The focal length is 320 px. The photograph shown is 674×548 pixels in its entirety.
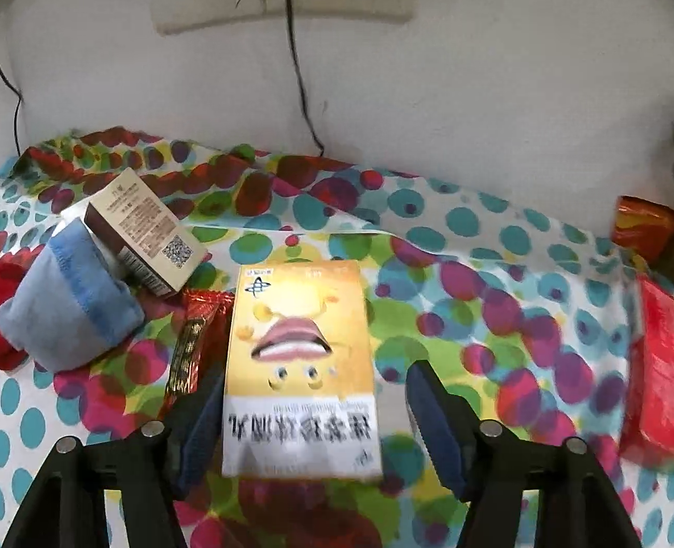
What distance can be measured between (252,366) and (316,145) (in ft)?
0.536

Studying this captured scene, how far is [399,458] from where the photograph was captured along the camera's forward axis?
10.8cm

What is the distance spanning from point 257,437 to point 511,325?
0.129 metres

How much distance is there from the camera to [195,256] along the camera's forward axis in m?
0.144

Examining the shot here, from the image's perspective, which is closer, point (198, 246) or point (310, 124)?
point (198, 246)

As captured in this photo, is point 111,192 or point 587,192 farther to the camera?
point 587,192

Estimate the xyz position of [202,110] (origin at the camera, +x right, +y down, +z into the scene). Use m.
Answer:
(-0.098, -0.123, 0.201)

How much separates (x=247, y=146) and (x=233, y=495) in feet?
0.726

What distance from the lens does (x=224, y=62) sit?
6.66 inches

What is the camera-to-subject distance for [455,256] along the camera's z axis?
0.169m

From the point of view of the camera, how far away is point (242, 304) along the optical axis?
4.61 inches

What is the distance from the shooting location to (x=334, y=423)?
91 mm

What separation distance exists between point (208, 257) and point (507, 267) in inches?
6.80

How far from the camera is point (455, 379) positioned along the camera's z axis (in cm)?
12.6

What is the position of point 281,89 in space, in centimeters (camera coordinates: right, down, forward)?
(-3.4, -12.1, 18.1)

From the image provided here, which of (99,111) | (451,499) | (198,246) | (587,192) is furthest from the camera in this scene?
(99,111)

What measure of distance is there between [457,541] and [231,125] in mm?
276

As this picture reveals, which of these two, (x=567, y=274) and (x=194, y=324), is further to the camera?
(x=567, y=274)

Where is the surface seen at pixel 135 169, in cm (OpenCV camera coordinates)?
(-18.0, -9.6, 23.5)

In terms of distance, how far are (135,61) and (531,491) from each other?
358 millimetres

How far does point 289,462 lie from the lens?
8.2 centimetres

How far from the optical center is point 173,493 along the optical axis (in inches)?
2.08

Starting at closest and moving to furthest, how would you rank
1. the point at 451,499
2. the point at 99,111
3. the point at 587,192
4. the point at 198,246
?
the point at 451,499 < the point at 198,246 < the point at 587,192 < the point at 99,111
